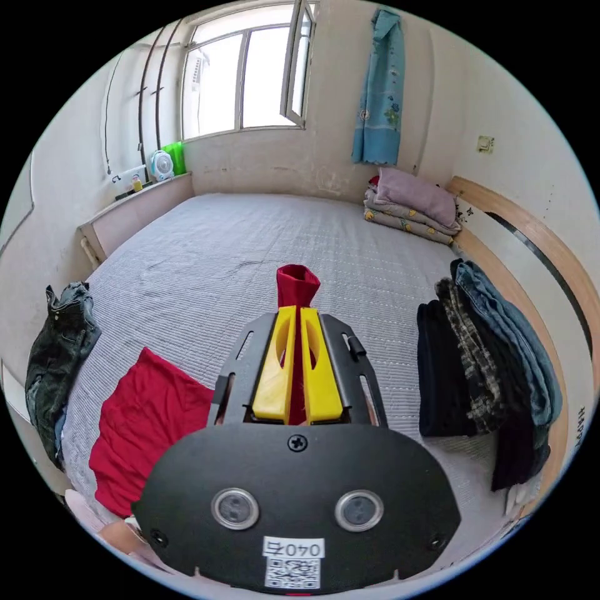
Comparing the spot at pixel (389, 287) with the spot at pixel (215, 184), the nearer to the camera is the spot at pixel (389, 287).
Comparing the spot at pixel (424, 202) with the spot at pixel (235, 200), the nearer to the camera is the spot at pixel (424, 202).
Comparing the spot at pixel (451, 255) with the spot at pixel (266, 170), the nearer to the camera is the spot at pixel (451, 255).
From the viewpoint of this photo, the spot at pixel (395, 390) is 35.5 cm away.
